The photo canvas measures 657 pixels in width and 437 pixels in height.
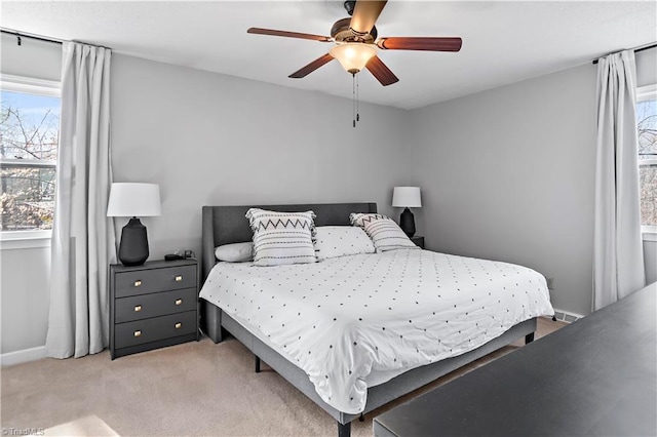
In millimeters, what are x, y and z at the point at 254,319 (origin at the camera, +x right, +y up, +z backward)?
(-505, -686, -2492)

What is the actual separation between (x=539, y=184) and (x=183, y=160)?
373cm

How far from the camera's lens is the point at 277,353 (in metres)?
2.35

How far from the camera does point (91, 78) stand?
3111mm

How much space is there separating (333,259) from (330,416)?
1.56 metres

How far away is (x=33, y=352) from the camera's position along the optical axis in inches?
117

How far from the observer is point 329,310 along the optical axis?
2.00 meters

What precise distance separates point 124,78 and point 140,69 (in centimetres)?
17

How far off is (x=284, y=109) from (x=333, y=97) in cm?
73

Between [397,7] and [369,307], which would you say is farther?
[397,7]

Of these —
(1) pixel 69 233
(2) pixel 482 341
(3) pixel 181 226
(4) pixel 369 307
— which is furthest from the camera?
(3) pixel 181 226

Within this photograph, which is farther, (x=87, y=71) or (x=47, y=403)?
(x=87, y=71)

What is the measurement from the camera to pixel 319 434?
6.60 feet

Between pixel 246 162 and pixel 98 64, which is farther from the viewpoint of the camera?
pixel 246 162

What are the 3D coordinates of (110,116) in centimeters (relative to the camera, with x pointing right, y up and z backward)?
(-192, 90, -323)

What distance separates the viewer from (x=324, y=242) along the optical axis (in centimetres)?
369

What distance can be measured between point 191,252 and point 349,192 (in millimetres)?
2161

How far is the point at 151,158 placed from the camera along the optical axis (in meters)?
3.47

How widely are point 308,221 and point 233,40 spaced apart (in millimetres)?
1730

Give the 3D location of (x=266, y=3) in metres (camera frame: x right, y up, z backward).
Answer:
(-0.41, 1.42, -2.42)

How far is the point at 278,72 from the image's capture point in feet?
12.4

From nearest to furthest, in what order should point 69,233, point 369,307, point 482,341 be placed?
point 369,307 → point 482,341 → point 69,233

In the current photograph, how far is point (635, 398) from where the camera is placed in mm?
549
